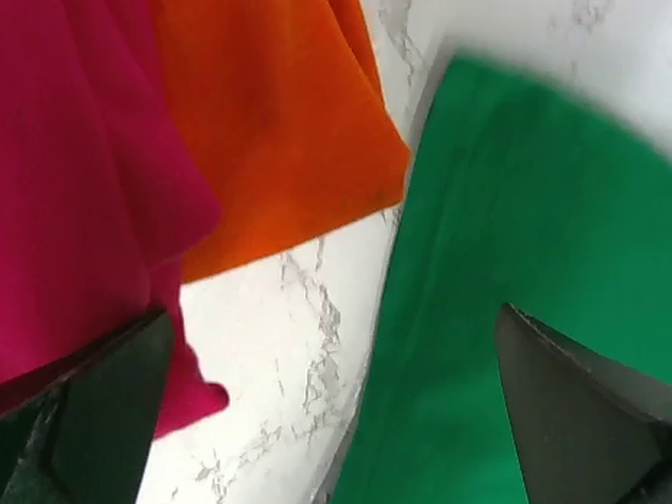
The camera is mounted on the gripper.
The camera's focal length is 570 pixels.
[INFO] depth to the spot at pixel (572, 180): 10.2 inches
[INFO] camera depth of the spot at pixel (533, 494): 4.6 inches
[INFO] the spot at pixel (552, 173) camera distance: 10.2 inches
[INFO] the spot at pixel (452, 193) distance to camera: 10.3 inches
